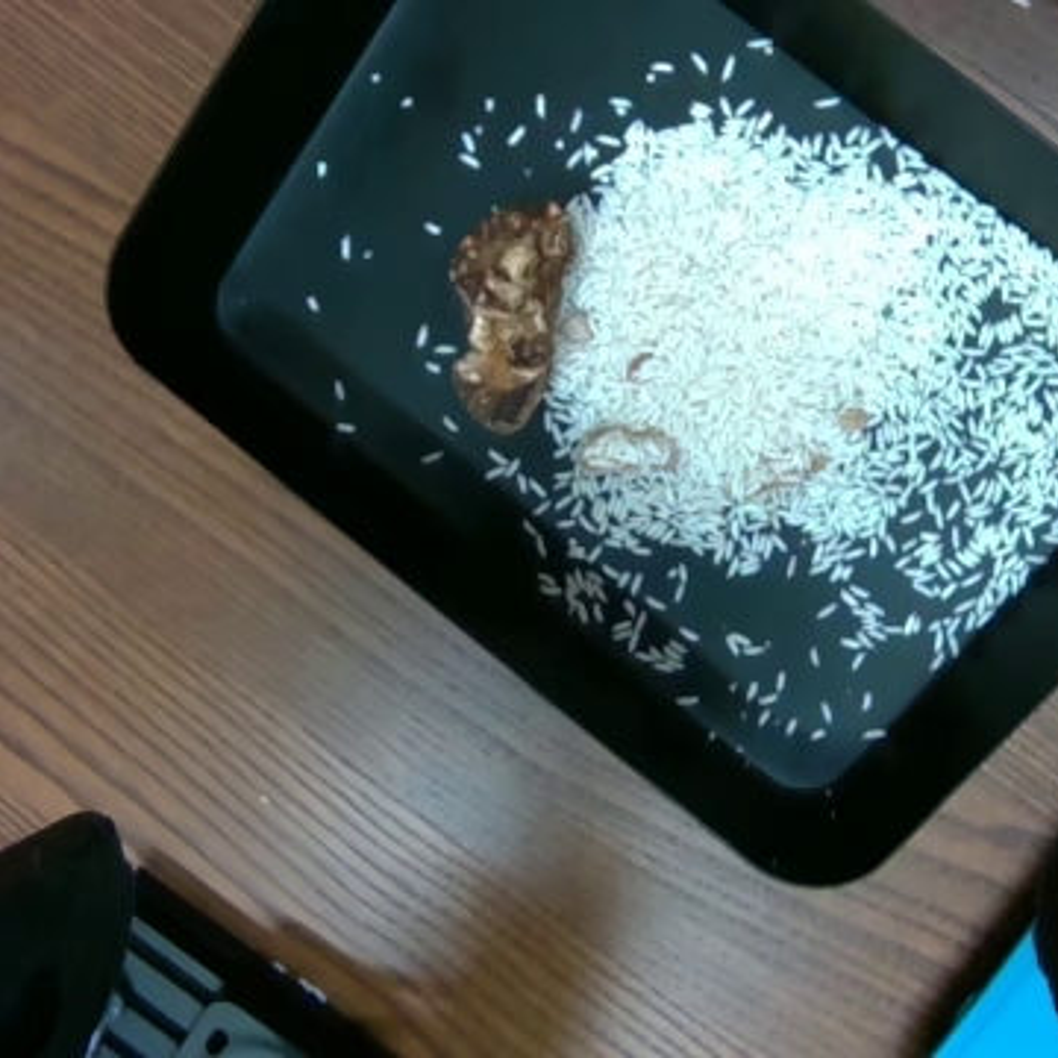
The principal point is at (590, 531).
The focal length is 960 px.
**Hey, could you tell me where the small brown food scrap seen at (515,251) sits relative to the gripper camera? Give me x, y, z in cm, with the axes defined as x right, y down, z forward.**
(-1.9, -7.5, 25.4)

